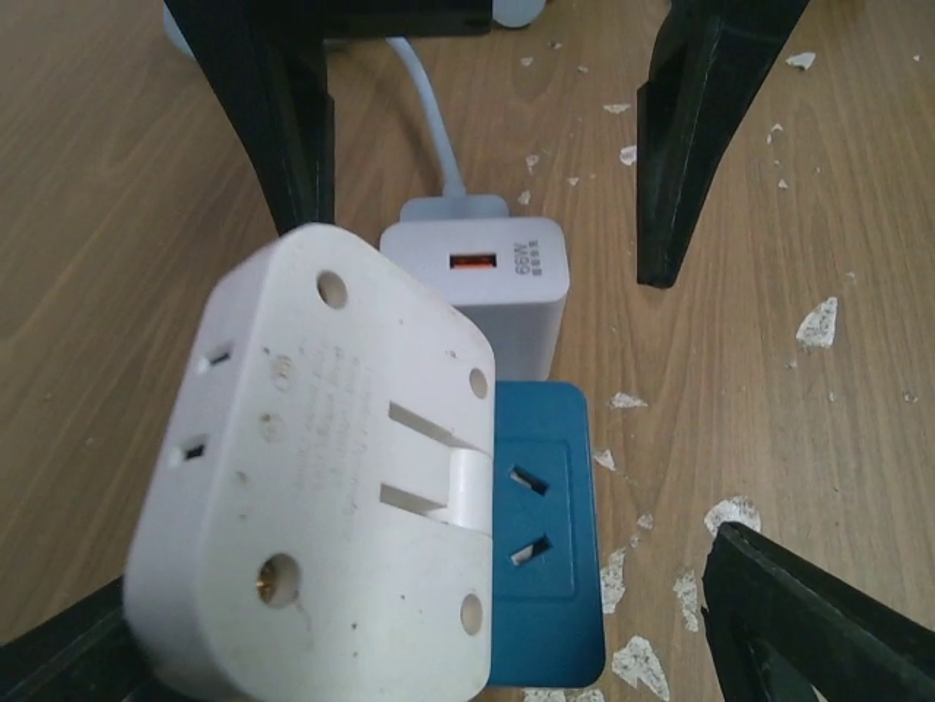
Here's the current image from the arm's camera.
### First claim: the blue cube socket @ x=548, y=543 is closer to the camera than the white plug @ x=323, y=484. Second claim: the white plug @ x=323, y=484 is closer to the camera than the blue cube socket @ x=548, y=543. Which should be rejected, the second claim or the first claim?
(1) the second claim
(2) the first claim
(2) the first claim

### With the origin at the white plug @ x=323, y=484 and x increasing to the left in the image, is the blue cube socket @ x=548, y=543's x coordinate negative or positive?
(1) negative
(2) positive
(1) negative

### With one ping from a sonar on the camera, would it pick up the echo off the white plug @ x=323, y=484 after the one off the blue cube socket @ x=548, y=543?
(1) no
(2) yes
(1) no

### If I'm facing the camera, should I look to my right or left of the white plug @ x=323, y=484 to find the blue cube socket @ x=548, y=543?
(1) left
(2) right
(1) left

